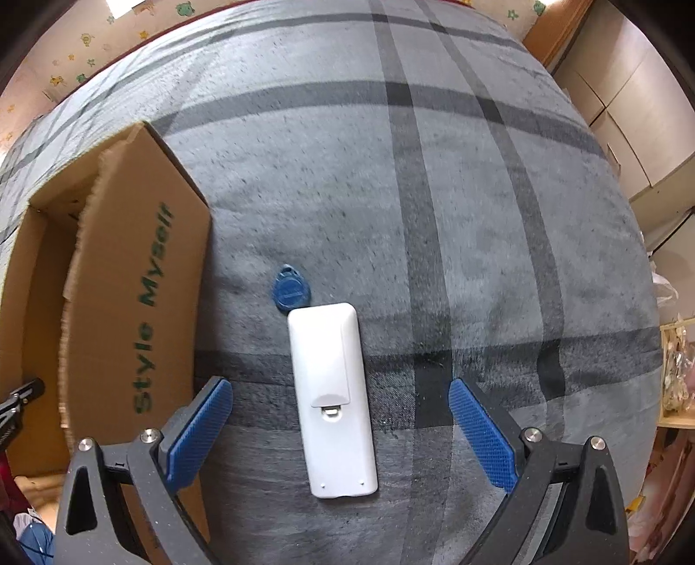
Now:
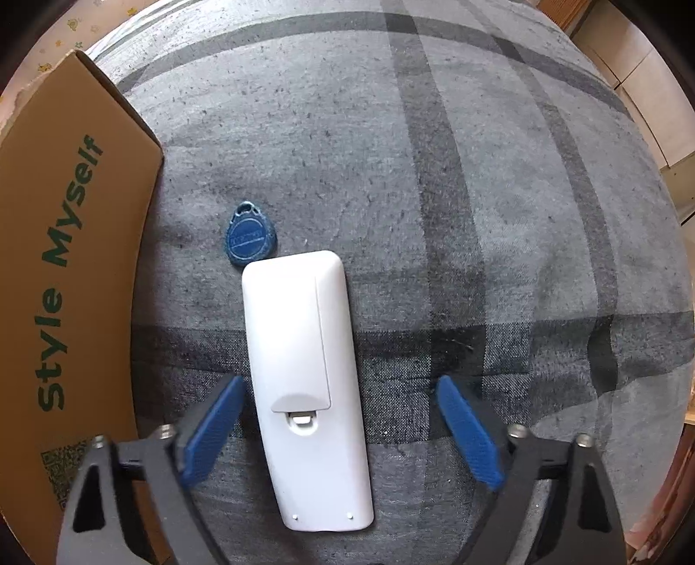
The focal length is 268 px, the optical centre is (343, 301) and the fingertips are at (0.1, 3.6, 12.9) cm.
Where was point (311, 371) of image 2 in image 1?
[337, 381]
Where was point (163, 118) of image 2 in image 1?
[205, 179]
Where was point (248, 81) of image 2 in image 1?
[277, 154]
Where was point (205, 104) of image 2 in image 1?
[243, 172]
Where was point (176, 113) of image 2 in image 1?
[217, 176]
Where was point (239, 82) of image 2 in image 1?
[270, 155]
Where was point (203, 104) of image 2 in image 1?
[241, 171]
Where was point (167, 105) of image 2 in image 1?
[207, 165]
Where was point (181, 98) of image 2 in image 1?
[219, 161]
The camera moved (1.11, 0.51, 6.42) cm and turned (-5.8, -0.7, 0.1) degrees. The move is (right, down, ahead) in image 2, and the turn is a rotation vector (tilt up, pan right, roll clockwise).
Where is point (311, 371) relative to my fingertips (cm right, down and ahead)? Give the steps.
Match in image 1: (337, 381)
Lens distortion: small
With the camera's turn undone = (337, 381) rotated by (5.8, 0.7, -0.1) degrees = (340, 352)
Disparity in x = 340 − 311 = 29 px
Pixels from centre = 340 − 343 = -3 px
Depth = (focal length × move right − pixels from centre × move ahead) / disparity = (268 × 1.11 − (-3) × 6.42) / 29 = (297.48 − (-19.26)) / 29 = 316.74 / 29 = 10.9 cm
Right of the camera ≈ -1.3 cm
Down from the camera ≈ 3.0 cm
From the fingertips = (right, down, depth) − fingertips = (-1.3, 3.0, 10.9) − (0.1, 3.6, 12.9) = (-1.4, -0.6, -2.0) cm
Is that point where the fingertips would close? maybe
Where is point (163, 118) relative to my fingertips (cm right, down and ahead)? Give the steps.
Match in image 1: (205, 179)
Lens distortion: too large to triangulate
Estimated depth ≈ 13.5 cm
Right of the camera ≈ -13.9 cm
Down from the camera ≈ -14.1 cm
From the fingertips = (right, down, depth) − fingertips = (-13.9, -14.1, 13.5) − (0.1, 3.6, 12.9) = (-14.0, -17.7, 0.6) cm
Is that point where the fingertips would close? no
